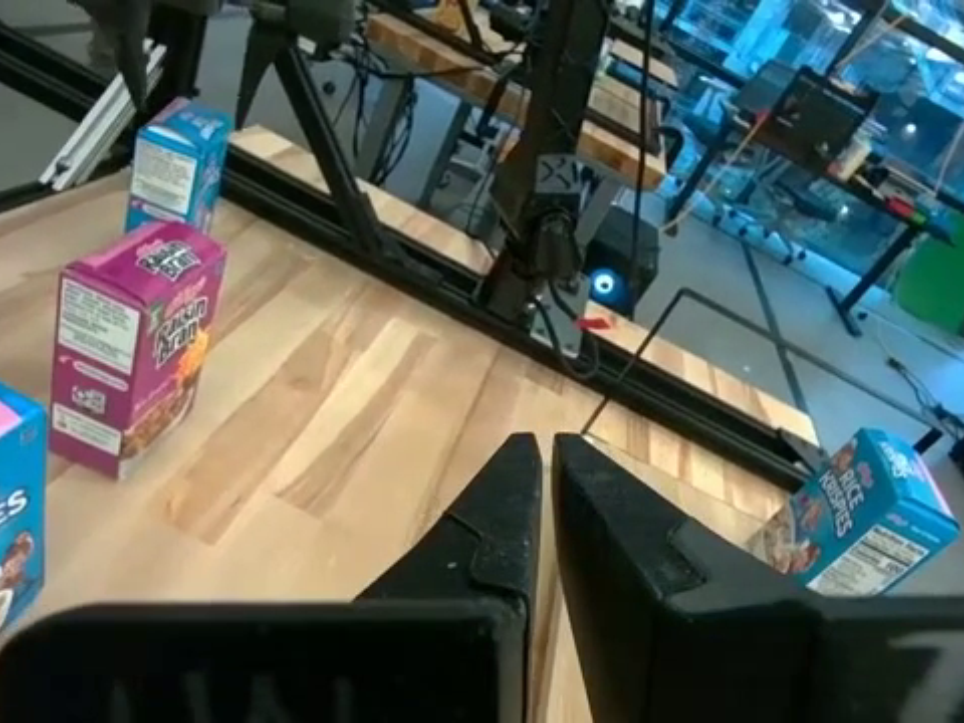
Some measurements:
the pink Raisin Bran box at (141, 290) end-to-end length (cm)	13.6
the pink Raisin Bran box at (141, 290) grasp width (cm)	8.0
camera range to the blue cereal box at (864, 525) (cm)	37.5
